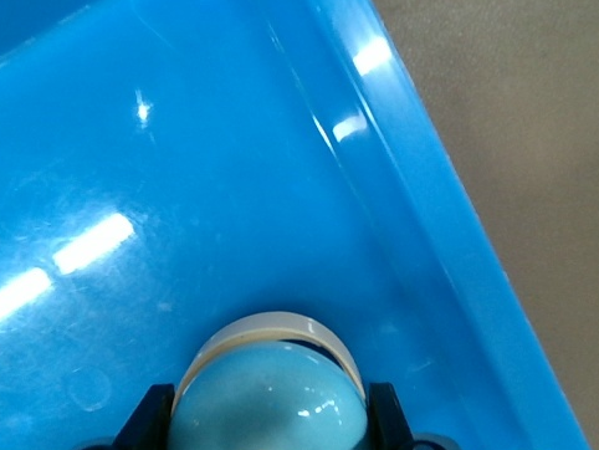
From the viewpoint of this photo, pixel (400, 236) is 6 in away.
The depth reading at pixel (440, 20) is 6 in.
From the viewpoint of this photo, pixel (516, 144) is 6 in away.
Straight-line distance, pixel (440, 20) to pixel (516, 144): 2 in.
